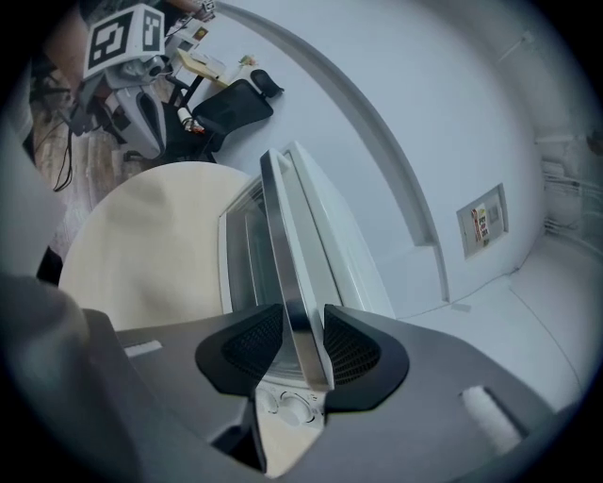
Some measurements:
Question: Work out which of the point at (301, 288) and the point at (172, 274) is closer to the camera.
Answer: the point at (301, 288)

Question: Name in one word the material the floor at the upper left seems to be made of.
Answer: Wood

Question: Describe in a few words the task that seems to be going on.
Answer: Opening or closing a toaster oven door

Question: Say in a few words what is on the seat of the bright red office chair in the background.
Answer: The office chair is black, not red

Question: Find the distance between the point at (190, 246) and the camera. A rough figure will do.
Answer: 10 inches

